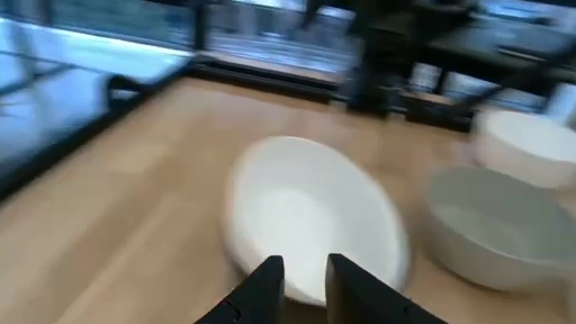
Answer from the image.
Prompt: Estimate how far the light grey bowl @ column 506, row 237 sits to the left or right of the gripper tips. A rough figure will do.
Response: right 26 centimeters

Prompt: From the fingertips, how far forward (along the gripper axis) is the light grey bowl @ column 506, row 237? A rough figure will do.
Response: about 29 centimeters

Prompt: how far do I still have to push forward to be even with the white bowl @ column 311, row 209
A rough figure will do.
Response: about 21 centimeters

Prompt: For alignment with the white bowl @ column 311, row 209, is a left correction of the hand required?
Response: no

